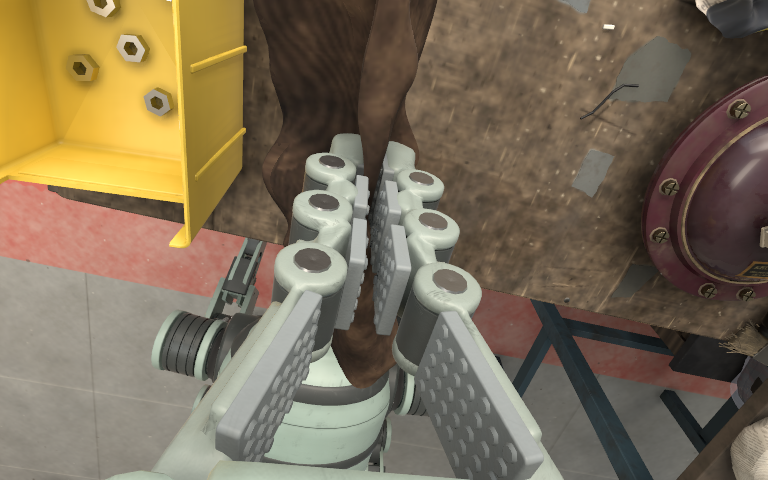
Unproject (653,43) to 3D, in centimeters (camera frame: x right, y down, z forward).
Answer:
(19.4, -14.2, 32.3)

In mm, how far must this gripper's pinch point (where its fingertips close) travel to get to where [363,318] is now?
50

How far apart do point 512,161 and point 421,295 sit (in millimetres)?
298

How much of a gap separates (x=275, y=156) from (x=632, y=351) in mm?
1440

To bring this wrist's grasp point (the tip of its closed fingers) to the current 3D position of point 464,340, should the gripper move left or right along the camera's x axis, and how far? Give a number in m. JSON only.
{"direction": "right", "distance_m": 0.020}

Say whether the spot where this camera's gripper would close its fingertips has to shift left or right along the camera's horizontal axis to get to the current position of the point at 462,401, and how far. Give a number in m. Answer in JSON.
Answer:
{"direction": "right", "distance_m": 0.019}

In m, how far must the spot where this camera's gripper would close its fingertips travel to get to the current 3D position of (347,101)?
0.036

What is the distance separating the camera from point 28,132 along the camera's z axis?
31.8cm

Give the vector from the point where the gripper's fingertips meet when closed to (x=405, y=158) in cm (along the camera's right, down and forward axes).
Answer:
(1.2, -1.0, -0.1)

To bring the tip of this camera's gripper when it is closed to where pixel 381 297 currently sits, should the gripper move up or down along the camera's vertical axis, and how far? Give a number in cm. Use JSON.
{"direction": "down", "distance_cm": 3.0}

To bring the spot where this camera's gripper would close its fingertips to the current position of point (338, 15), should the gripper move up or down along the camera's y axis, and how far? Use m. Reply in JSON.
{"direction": "up", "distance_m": 0.054}

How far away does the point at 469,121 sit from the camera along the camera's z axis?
34.9 centimetres

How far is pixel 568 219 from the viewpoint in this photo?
1.280 ft

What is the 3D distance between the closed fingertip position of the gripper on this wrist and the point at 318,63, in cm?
4.9

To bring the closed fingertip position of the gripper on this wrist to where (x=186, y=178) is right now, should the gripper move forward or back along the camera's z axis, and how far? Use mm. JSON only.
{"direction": "forward", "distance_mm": 90}

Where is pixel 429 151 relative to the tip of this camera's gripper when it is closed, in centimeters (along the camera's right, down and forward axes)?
(4.2, -5.5, 21.2)

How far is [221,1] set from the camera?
0.259m

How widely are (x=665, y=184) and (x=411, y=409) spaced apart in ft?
1.619

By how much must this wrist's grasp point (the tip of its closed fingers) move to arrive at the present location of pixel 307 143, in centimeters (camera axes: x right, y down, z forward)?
(-2.5, -2.0, 2.4)

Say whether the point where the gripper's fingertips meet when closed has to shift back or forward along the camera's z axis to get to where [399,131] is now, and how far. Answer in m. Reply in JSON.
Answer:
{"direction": "forward", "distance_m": 0.035}
